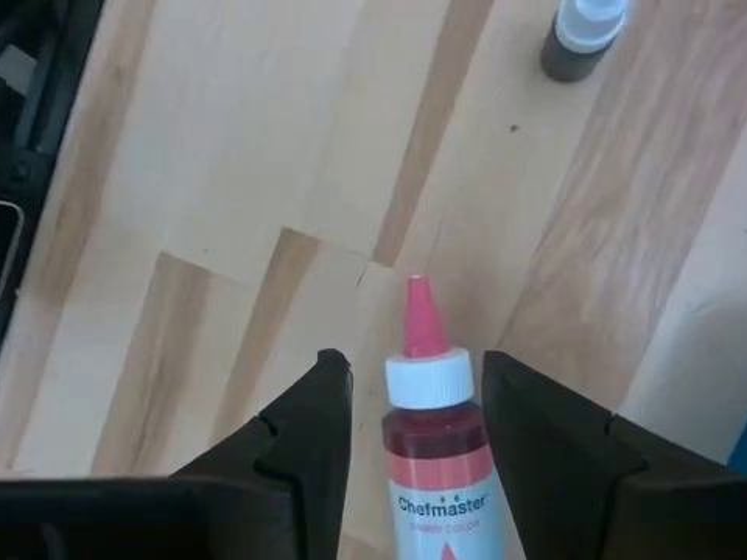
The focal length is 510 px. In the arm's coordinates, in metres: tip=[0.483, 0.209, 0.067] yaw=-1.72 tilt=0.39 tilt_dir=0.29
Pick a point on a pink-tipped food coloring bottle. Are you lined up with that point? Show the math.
Pink-tipped food coloring bottle: at (433, 444)
Going straight down, the gripper lands at: (428, 343)
Error right in the image ≈ 0.002 m
Error up in the image ≈ -0.025 m
Image right, in the arm's axes = (cos(yaw), sin(yaw)) = (cos(-1.72), sin(-1.72)) = (-0.149, -0.989)
Image up, in the arm's axes = (-sin(yaw), cos(yaw)) = (0.989, -0.149)
Move = error right · image right + error up · image up = 0.002 · (-0.149, -0.989) + (-0.025) · (0.989, -0.149) = (-0.025, 0.002) m
Target = tip + move = (0.483, 0.209) + (-0.025, 0.002) = (0.458, 0.211) m
Length of the move = √((-0.025)² + 0.002²) = 0.025 m
Lined up (within 0.02 m)? 0.025 ≥ 0.02, so no
